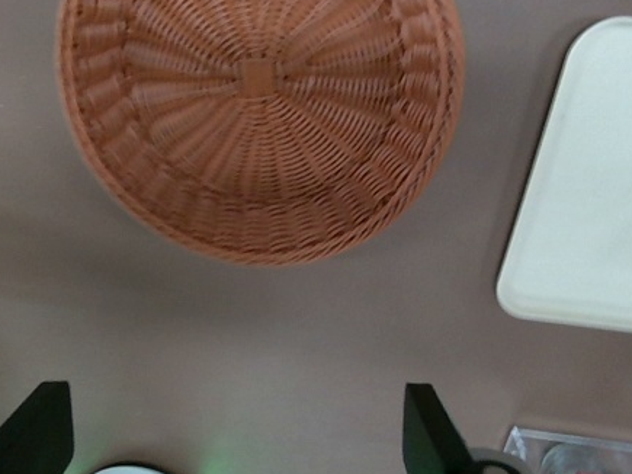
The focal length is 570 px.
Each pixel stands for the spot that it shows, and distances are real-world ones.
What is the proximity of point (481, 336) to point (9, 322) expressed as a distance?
1.587ft

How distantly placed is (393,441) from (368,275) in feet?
0.706

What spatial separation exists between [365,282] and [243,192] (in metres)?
0.146

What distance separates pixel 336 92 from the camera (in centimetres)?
44.0

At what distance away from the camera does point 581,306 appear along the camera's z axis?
1.772 feet

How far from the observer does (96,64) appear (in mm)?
412

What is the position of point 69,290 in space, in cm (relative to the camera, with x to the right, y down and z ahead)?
(-24.9, 5.3, 55.6)

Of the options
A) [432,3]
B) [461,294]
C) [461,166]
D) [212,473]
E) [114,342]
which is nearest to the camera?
[432,3]

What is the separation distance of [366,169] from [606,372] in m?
0.330

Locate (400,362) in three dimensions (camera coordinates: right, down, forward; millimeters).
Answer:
(84, 127, 583)

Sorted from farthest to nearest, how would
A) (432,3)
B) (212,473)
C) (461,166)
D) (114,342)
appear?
(212,473), (114,342), (461,166), (432,3)

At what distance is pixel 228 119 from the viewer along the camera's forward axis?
1.492 ft

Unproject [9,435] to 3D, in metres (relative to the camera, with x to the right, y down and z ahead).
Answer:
(-0.065, 0.042, 0.117)

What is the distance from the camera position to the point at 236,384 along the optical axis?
0.606 m

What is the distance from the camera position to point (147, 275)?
1.787 ft

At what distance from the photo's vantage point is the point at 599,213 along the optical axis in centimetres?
49.5

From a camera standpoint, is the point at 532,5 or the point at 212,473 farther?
the point at 212,473

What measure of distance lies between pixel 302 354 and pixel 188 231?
0.639ft

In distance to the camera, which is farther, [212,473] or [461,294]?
[212,473]

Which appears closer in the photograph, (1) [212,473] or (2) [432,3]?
(2) [432,3]

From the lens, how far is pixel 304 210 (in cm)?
48.1

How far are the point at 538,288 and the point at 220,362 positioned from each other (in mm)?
322

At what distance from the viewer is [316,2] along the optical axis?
40.8cm
